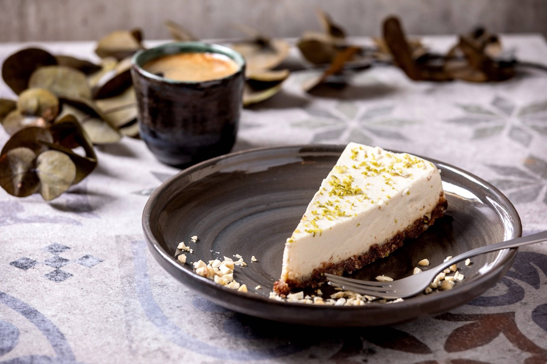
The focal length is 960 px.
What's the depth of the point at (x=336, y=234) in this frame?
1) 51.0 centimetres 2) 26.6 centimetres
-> 1
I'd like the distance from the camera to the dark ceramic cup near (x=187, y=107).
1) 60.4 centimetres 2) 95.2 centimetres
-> 1
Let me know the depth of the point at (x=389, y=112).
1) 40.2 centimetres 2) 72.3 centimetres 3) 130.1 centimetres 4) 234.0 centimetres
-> 2
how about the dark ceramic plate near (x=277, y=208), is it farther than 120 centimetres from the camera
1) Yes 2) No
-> 2
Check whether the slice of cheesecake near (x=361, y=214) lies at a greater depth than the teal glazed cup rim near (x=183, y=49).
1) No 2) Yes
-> 1
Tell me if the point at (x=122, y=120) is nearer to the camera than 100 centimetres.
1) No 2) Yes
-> 2
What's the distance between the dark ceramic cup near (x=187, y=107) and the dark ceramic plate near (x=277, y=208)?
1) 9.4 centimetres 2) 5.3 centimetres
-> 1
